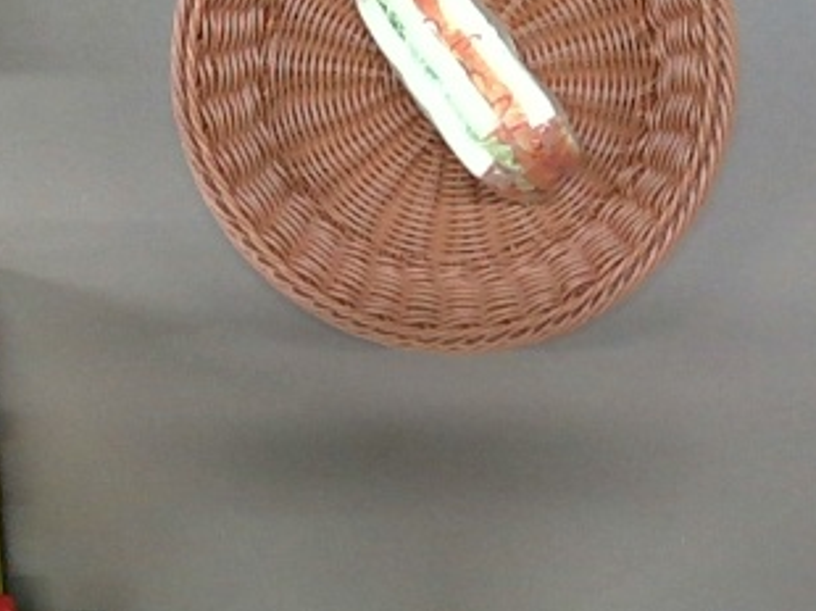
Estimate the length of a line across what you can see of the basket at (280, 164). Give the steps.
Actual size ~ 29.1 cm
Opposite edges: (172, 63), (735, 63)
Apparent size = 735 - 172 = 563 px
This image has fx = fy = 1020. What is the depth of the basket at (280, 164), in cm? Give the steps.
Distance = focal length * actual size / apparent size = 1020 * 29.1 / 563 = 52.7 cm
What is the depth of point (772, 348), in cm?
62.0
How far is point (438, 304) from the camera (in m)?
0.58
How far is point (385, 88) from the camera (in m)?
0.57
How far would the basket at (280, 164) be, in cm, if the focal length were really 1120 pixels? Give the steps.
Distance = focal length * actual size / apparent size = 1120 * 29.1 / 563 = 57.9 cm
